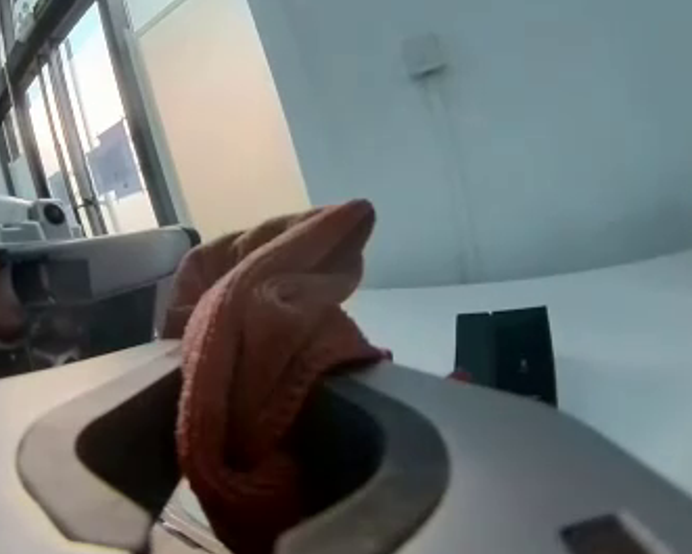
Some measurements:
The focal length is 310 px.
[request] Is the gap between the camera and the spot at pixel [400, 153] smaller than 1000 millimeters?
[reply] yes
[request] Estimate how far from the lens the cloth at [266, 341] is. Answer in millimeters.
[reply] roughly 88 millimeters
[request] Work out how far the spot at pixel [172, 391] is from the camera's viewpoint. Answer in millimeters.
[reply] roughly 79 millimeters
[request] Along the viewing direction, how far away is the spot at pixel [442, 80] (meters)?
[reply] roughly 0.63 meters
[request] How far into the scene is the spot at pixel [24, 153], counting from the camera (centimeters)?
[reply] roughly 149 centimeters
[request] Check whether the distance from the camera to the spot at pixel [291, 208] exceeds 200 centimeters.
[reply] no
